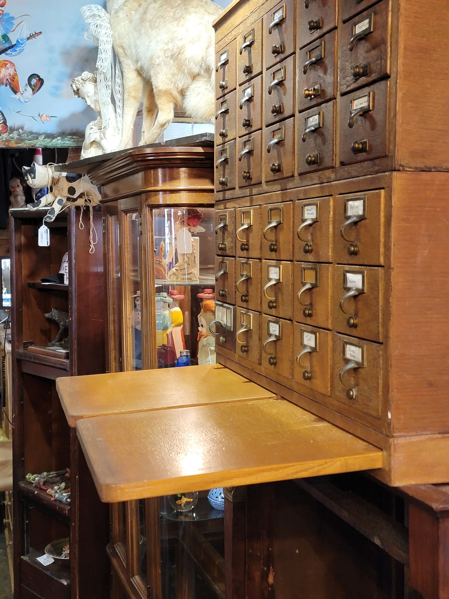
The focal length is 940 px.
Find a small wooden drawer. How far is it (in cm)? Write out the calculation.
Position in the image: (357, 374)
Endpoints: (348, 336), (367, 413)
Size in the image = √((367 - 348)² + (413 - 336)²) = 79 px
Real size ≈ 12.1 cm
Depth = focal length × real size / size in the image = 940 × 12.1 / 79 = 144.0 cm
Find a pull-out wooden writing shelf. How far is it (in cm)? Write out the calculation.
Position in the image: (215, 449)
Endpoints: (84, 451), (378, 449)
Size in the image = √((378 - 84)² + (451 - 449)²) = 294 px
Real size ≈ 44.0 cm
Depth = focal length × real size / size in the image = 940 × 44.0 / 294 = 140.7 cm
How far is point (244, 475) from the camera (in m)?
1.342
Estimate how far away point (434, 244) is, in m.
1.385
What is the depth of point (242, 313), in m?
1.722
